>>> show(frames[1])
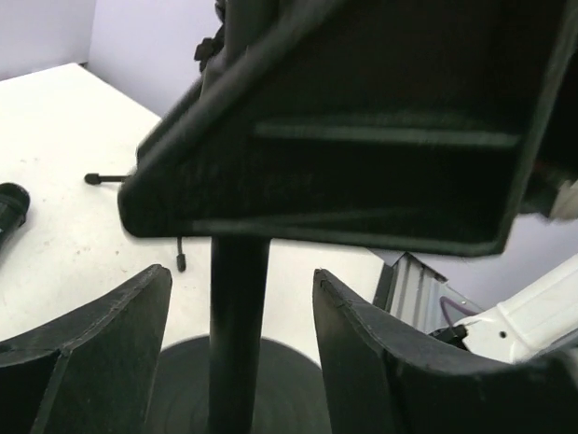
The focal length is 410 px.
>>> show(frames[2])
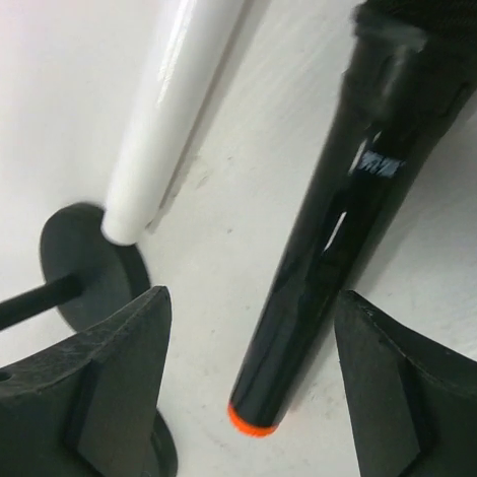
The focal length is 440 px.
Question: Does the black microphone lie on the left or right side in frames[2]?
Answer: right

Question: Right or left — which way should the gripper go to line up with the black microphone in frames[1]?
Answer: left

